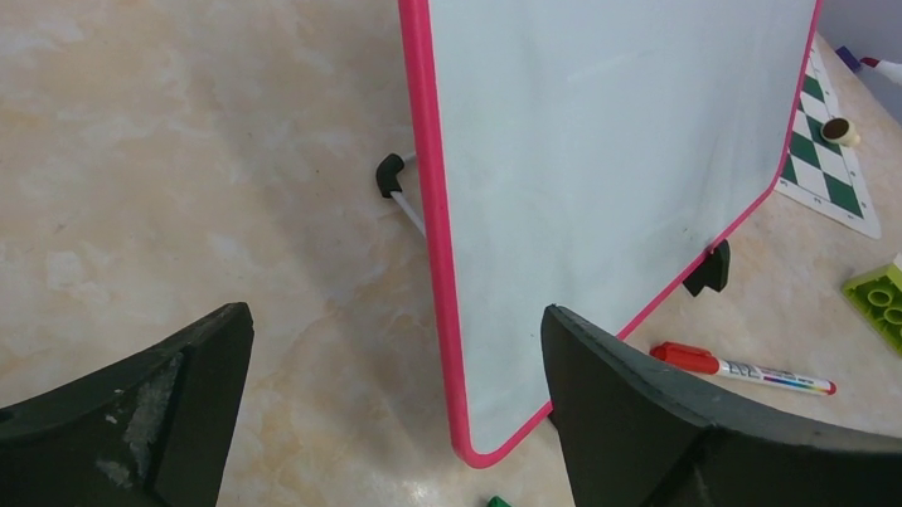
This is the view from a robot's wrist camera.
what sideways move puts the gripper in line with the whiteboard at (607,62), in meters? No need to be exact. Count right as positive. +0.08
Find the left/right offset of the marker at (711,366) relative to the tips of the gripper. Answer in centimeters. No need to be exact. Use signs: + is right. +18
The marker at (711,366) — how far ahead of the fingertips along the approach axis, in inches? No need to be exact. 3
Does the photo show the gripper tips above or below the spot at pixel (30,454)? above
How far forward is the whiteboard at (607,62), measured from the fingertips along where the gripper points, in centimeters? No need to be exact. 10
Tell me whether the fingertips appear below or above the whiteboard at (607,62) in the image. below
